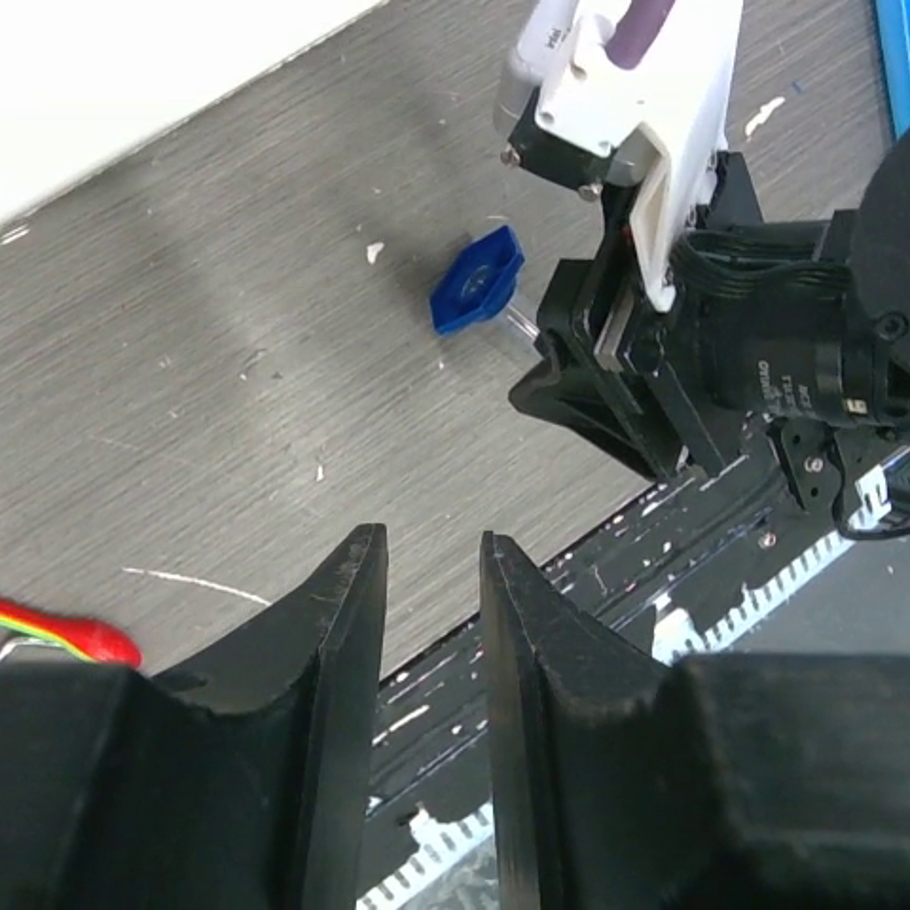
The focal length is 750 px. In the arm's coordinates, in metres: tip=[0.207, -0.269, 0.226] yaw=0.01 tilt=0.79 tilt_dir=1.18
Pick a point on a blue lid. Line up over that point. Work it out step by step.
Blue lid: pixel (471, 294)
Where the gripper would land: (264, 420)
Error right in the picture ~ 0.088 m
Error up in the picture ~ 0.058 m
Picture right, in the arm's axes = (cos(yaw), sin(yaw)) = (cos(0.01), sin(0.01)) = (1.000, 0.010)
Picture up, in the arm's axes = (-sin(yaw), cos(yaw)) = (-0.010, 1.000)
Move = error right * picture right + error up * picture up = 0.088 * (1.000, 0.010) + 0.058 * (-0.010, 1.000) = (0.087, 0.059) m
Goal = tip + move = (0.207, -0.269) + (0.087, 0.059) = (0.294, -0.210) m
Length of the move = sqrt(0.087**2 + 0.059**2) = 0.105 m
Lined up to begin with (within 0.02 m)? 0.105 >= 0.02, so no
